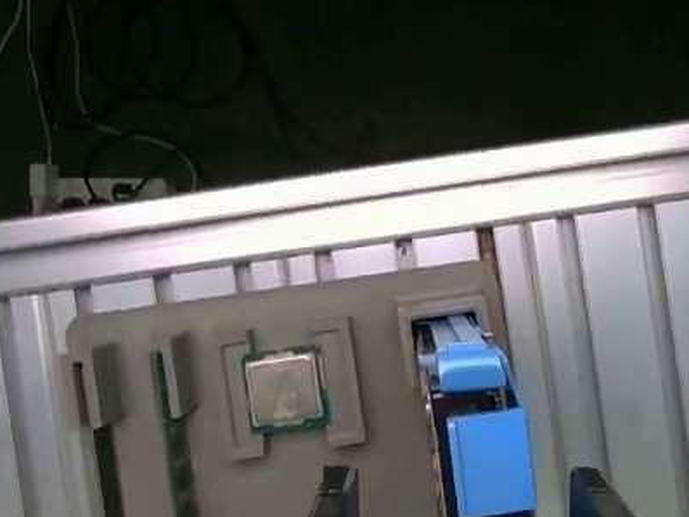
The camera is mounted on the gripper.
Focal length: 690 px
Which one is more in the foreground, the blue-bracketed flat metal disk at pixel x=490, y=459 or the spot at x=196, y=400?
the blue-bracketed flat metal disk at pixel x=490, y=459
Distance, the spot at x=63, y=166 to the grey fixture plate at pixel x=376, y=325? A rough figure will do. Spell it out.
one hundred five centimetres
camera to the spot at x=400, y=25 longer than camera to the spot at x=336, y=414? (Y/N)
Y
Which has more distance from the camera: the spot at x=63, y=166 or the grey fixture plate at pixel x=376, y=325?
the spot at x=63, y=166
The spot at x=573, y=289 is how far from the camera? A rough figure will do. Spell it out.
thirty-three centimetres
